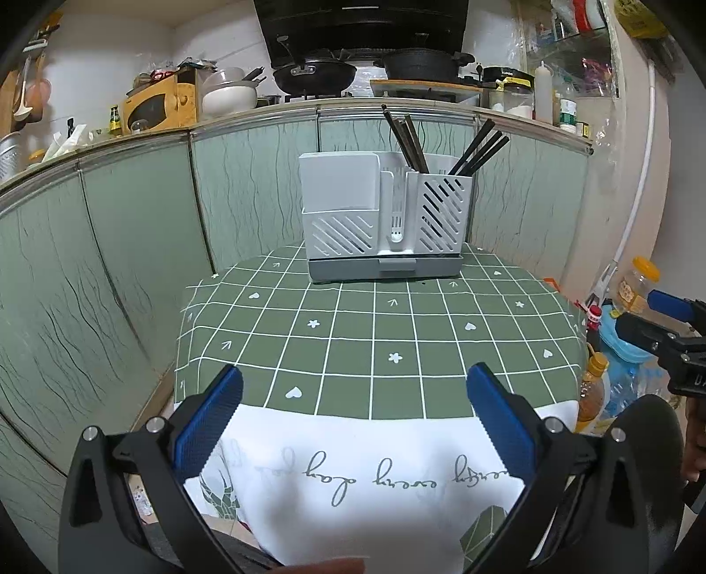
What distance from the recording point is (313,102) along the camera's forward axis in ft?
2.057

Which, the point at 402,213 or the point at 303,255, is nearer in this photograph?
the point at 402,213

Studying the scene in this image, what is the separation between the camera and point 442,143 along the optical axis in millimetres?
653

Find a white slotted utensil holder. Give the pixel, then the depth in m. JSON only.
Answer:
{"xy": [384, 217], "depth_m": 0.368}

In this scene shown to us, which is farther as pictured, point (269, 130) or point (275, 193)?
point (275, 193)

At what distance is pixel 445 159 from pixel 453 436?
15.60 inches

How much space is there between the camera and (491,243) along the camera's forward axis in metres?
0.780

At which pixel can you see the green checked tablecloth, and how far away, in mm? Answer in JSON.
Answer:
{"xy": [375, 336], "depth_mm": 309}

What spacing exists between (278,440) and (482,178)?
0.793 m

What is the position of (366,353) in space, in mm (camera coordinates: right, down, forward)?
(15, 65, 288)

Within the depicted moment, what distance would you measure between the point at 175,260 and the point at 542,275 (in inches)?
49.75

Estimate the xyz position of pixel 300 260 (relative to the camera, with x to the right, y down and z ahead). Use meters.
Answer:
(-0.094, -0.057, 0.476)

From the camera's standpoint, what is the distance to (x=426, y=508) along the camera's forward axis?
145 millimetres

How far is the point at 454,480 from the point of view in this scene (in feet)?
0.536

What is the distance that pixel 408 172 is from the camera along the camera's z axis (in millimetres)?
330

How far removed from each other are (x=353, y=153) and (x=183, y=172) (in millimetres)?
701

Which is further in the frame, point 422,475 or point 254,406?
point 254,406

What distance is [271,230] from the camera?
2.804 feet

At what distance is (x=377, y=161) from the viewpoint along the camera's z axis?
32.4cm
